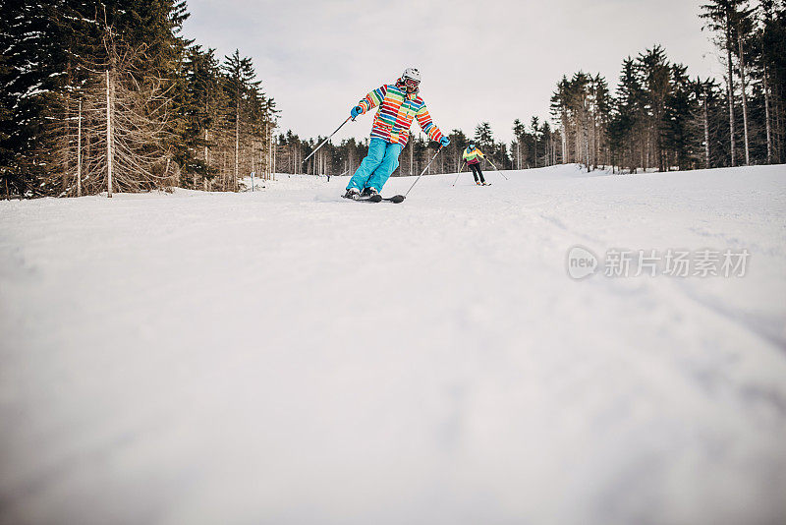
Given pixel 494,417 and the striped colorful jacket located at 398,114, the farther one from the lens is the striped colorful jacket located at 398,114.
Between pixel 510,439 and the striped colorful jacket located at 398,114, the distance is 3.92 m.
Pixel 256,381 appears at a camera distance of 1.50 m.
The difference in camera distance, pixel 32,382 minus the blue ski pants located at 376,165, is -3.07 m.
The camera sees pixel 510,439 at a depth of 1.40 m.
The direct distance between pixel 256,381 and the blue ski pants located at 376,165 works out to 3.51 m.
